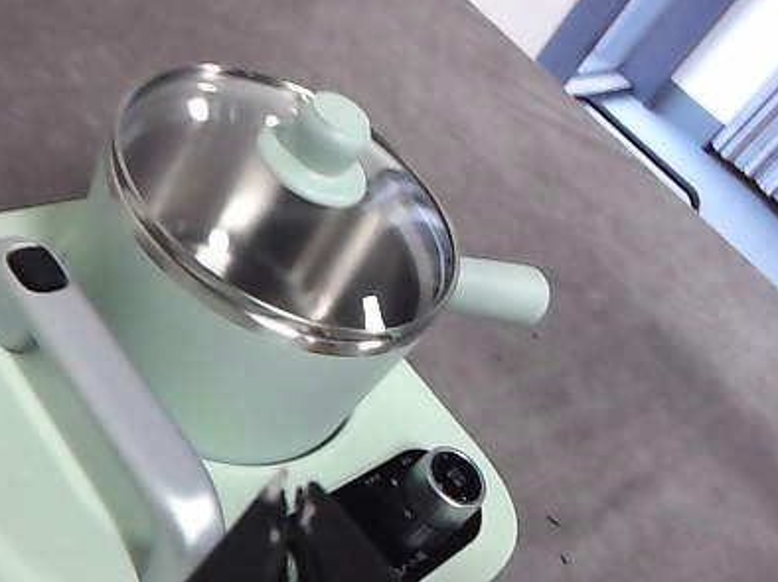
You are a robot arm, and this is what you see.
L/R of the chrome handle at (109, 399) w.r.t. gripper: Left
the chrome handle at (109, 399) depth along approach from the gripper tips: 15.1 centimeters
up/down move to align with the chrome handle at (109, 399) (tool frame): 5.9 centimeters down
